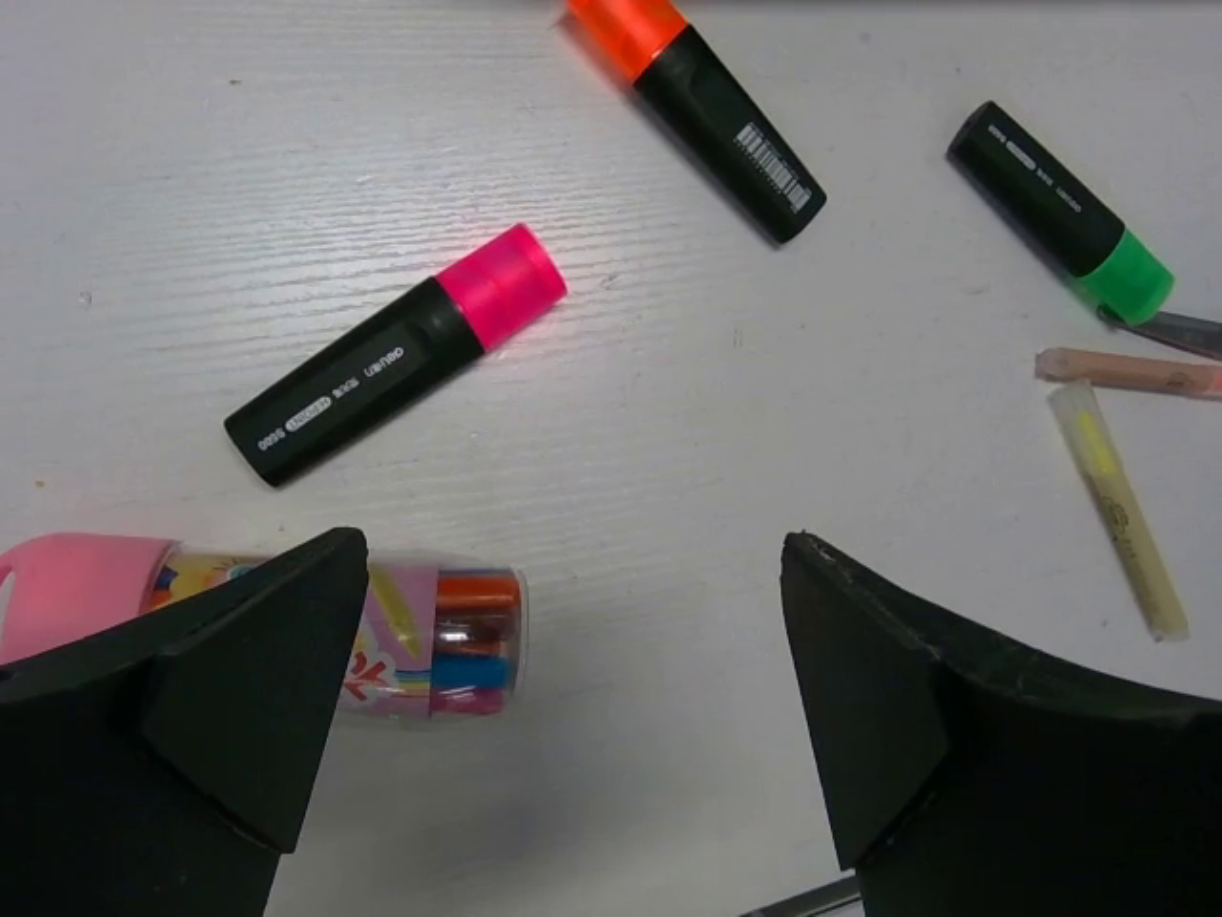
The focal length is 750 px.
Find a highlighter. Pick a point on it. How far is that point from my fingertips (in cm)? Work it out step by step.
Where the fingertips would meet: pixel (569, 550), depth: about 14.9 cm
Highlighter: pixel (646, 37), depth: about 22.9 cm
Ahead = object depth - fingertip depth = 22.9 - 14.9 = 8.0 cm
Right of the fingertips: about 2.1 cm
Down from the fingertips: about -14.9 cm
Straight-line distance = sqrt(ahead^2 + right^2 + down^2) = sqrt(8.0^2 + 2.1^2 + (-14.9)^2) = 17.0 cm
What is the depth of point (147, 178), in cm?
20.9
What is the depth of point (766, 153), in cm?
24.3
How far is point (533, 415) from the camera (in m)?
0.239
